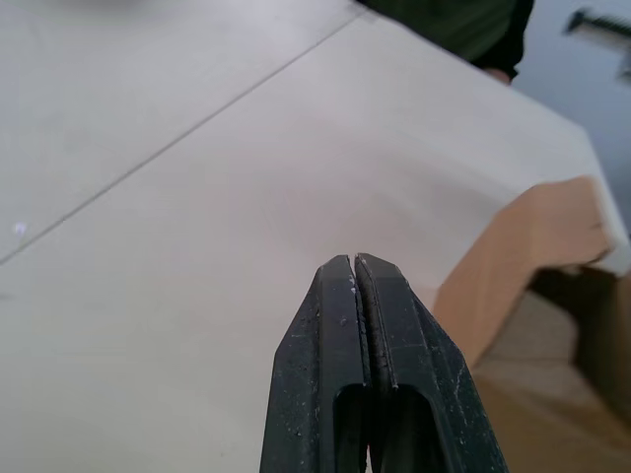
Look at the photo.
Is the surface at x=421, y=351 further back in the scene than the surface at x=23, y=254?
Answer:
Nope
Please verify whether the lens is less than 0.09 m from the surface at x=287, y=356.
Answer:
Yep
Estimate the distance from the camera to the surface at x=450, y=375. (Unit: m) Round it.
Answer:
Maybe 0.06 m.
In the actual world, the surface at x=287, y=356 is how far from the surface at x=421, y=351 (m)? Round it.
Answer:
Looks like 0.02 m.
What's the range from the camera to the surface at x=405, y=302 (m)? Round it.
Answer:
0.07 m or so.
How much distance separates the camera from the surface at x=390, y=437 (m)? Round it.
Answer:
It's 0.06 m away.
